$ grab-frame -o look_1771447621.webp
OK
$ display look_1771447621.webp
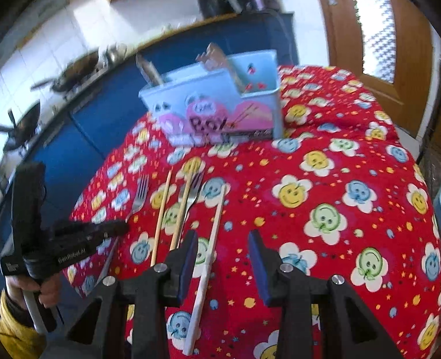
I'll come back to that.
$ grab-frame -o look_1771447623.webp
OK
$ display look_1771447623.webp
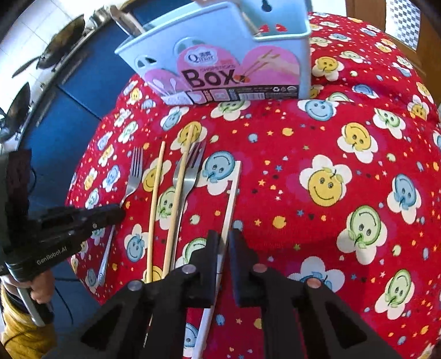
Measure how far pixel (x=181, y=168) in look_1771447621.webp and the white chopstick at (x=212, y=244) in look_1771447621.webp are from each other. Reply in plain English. It's about 0.127m.
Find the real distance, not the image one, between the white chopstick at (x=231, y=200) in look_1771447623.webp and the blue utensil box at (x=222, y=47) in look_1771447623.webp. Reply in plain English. Around 0.125m.
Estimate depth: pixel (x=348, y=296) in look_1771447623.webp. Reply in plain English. 0.074m, roughly.
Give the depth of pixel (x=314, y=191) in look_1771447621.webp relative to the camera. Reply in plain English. Estimated at 0.156m.
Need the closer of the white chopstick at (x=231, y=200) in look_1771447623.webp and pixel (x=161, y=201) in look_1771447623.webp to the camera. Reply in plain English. Should be the white chopstick at (x=231, y=200) in look_1771447623.webp.
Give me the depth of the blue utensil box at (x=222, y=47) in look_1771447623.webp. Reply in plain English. It's 0.115m away.
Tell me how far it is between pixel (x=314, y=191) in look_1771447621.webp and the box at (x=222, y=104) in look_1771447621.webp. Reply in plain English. Roughly 0.143m in a straight line.
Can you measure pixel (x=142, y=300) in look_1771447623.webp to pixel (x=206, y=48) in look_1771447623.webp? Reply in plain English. It comes to 0.173m.
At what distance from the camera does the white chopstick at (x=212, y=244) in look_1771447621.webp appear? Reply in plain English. 0.155m from the camera.
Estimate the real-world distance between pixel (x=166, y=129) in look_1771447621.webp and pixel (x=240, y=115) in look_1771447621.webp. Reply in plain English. I'd say 0.122m.
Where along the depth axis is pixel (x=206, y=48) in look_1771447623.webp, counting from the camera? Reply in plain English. Roughly 0.119m from the viewpoint.
